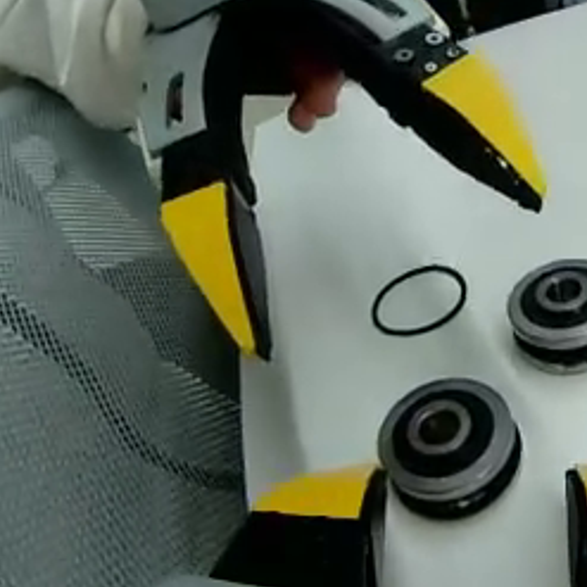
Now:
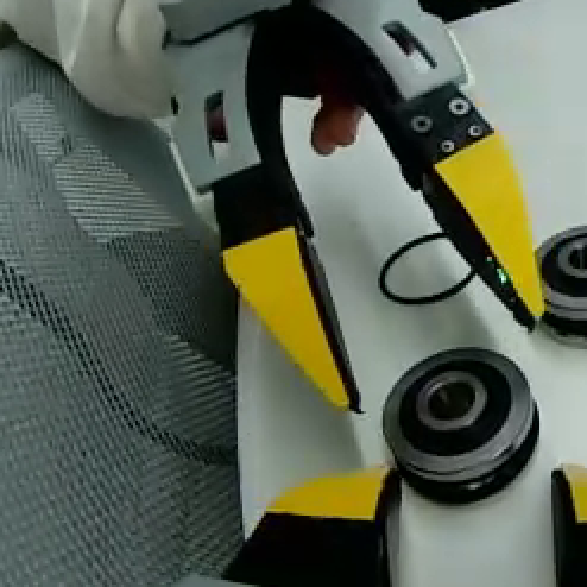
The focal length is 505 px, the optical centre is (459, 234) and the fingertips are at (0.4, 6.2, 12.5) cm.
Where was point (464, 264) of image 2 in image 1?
[450, 298]
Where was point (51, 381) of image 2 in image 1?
[58, 410]
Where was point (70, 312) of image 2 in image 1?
[77, 346]
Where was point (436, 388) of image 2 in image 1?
[425, 416]
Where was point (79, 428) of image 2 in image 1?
[89, 456]
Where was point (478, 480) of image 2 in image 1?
[466, 498]
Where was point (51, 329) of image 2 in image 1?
[60, 364]
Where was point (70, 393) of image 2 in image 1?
[79, 422]
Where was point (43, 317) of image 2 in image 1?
[55, 354]
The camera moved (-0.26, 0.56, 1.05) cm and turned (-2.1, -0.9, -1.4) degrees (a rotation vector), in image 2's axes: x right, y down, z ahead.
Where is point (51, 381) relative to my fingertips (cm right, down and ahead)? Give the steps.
In image 1: (58, 410)
Lens distortion: too large to triangulate
Estimated depth ≈ 13.8 cm
Right of the camera ≈ -15.4 cm
Down from the camera ≈ 5.5 cm
From the fingertips = (right, down, depth) − fingertips = (-15.4, 5.5, 13.8) − (0.4, 6.2, 12.5) = (-15.8, -0.7, 1.3) cm
Between the fingers? no
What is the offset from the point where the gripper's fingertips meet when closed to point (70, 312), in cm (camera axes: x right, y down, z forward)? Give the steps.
In image 1: (77, 346)
Lens distortion: too large to triangulate
Estimated depth ≈ 16.4 cm
Right of the camera ≈ -16.4 cm
Down from the camera ≈ 3.3 cm
From the fingertips = (right, down, depth) − fingertips = (-16.4, 3.3, 16.4) − (0.4, 6.2, 12.5) = (-16.8, -2.9, 3.9) cm
Between the fingers? no
